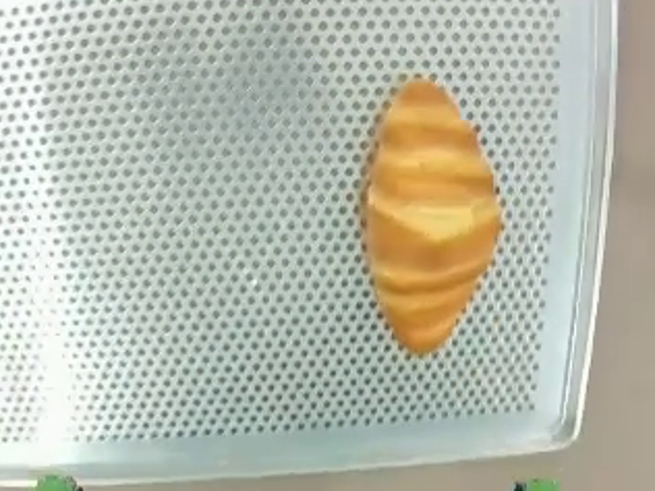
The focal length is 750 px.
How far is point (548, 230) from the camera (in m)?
0.41
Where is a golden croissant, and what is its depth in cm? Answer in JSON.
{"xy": [430, 206], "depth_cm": 35.5}
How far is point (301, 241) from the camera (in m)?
0.41
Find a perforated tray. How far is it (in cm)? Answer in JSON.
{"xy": [121, 135], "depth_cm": 38.1}
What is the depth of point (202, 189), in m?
0.39
